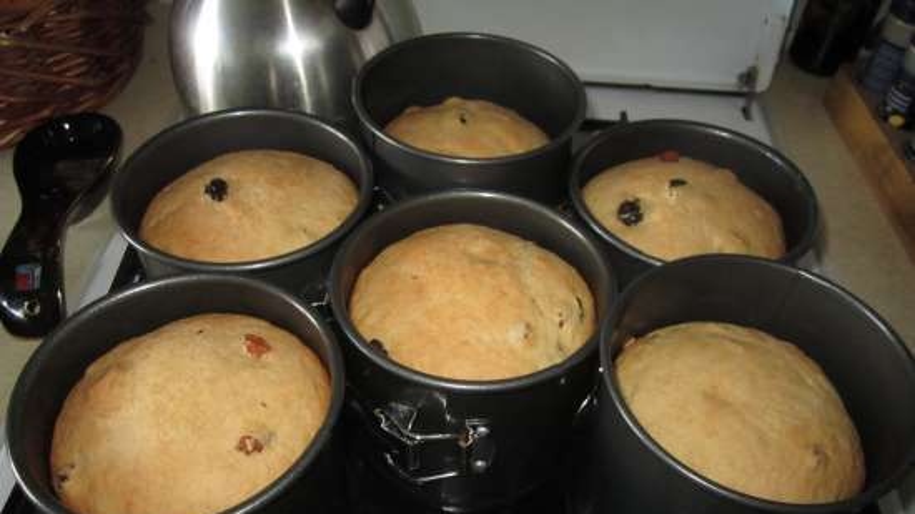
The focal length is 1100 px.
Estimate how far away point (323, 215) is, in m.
0.48
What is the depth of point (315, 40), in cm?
51.5
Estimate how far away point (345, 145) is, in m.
0.50
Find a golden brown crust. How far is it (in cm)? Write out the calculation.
Location: (742, 413)
Edges: (626, 346), (862, 476)
Apparent size = √((862 − 626)² + (476 − 346)²) = 269 px
Actual size ≈ 10.0 cm
Distance from the camera = focal length × actual size ÷ apparent size = 1100 × 10.0 ÷ 269 = 40.9 cm
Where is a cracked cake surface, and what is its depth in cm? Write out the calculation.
Location: (471, 303)
Edges: (351, 295), (594, 315)
Apparent size = √((594 − 351)² + (315 − 295)²) = 244 px
Actual size ≈ 9.8 cm
Distance from the camera = focal length × actual size ÷ apparent size = 1100 × 9.8 ÷ 244 = 44.2 cm
